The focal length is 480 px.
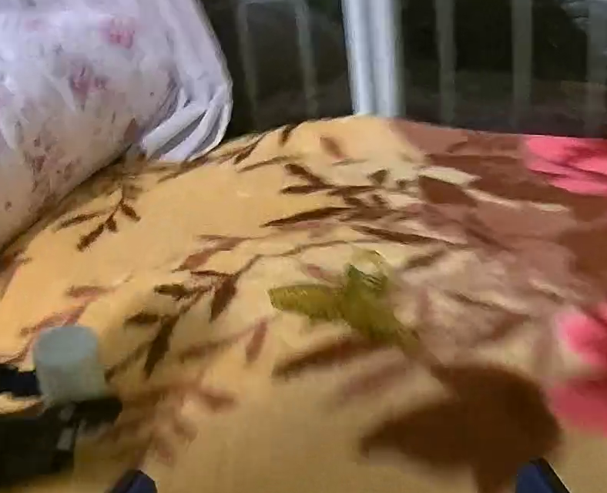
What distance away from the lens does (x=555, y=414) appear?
21.9 centimetres

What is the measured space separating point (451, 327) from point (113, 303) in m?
0.259

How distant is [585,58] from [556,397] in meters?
0.533

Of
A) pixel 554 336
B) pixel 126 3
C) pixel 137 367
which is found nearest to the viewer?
pixel 554 336

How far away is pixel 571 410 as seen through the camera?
0.219 m

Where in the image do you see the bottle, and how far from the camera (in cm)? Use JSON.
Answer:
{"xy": [71, 360], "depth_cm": 23.1}

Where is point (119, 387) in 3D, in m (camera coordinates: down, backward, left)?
(0.088, -0.288, 0.124)

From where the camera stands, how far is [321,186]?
49.0 centimetres

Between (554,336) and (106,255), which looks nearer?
(554,336)

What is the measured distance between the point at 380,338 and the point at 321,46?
56.1 centimetres

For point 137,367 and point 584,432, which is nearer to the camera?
point 584,432

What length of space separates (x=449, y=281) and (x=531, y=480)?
24.8 cm

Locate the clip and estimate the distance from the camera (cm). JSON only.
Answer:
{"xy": [348, 306], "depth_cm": 30.0}

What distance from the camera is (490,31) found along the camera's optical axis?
587 millimetres

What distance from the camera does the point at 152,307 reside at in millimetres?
349

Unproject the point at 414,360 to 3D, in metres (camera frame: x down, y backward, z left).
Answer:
(0.067, -0.271, -0.066)

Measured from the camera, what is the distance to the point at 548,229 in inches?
14.90

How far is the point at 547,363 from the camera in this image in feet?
0.819

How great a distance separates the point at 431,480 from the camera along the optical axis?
203 mm
